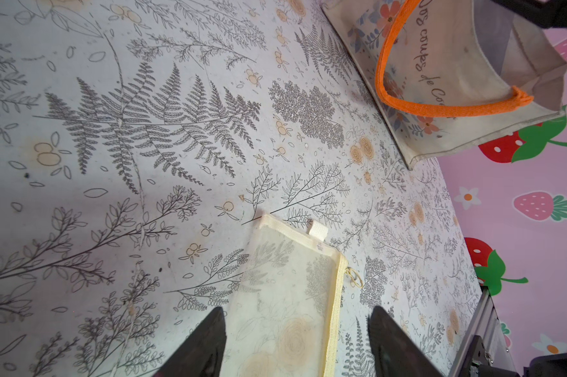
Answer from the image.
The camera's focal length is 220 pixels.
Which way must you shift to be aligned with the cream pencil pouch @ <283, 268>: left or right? Left.
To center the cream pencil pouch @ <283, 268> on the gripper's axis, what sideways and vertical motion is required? 1.6 cm to the left / 6.0 cm down.
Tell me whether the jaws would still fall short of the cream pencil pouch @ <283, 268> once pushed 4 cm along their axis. Yes.
